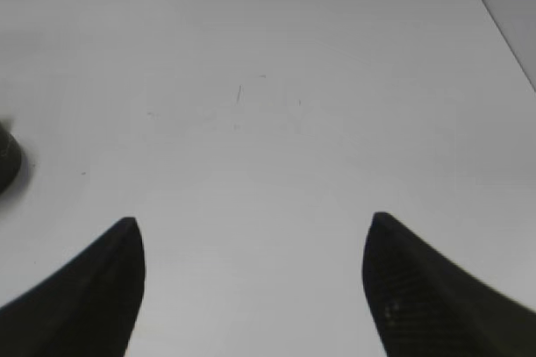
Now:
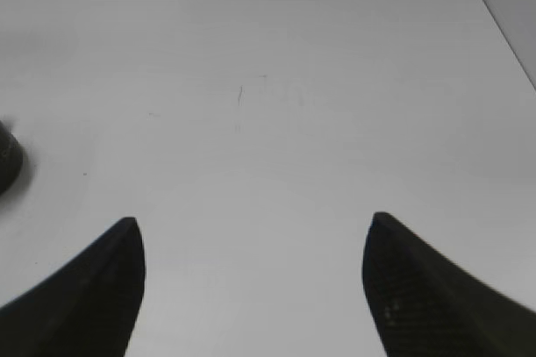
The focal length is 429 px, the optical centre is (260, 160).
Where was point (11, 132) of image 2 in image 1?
[10, 131]
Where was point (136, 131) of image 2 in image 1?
[135, 130]
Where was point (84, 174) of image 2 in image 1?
[83, 173]
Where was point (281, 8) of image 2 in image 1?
[280, 7]
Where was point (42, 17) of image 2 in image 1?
[41, 16]
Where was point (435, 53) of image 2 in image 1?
[434, 53]
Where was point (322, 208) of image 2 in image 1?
[321, 208]
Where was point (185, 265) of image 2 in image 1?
[184, 265]
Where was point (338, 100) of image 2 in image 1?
[337, 100]
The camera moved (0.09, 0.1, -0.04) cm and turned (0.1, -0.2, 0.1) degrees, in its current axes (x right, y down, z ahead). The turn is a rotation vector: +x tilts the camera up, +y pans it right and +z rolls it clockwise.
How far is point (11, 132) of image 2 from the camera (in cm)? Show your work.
Same point in image 1: (10, 131)
Lens distortion: small
Without the rotation = (10, 131) rotated by (-0.1, 0.2, -0.1) degrees = (12, 132)
Shift in x = 12 - 11 = 1 px, too small to triangulate
Depth by eye ≈ 43.7 cm
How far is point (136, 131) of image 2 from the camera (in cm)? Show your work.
Same point in image 1: (135, 130)
Lens distortion: small
Without the rotation = (135, 130) rotated by (-0.1, 0.2, -0.1) degrees = (137, 131)
Shift in x = 137 - 136 = 1 px, too small to triangulate
Depth by eye ≈ 43.7 cm
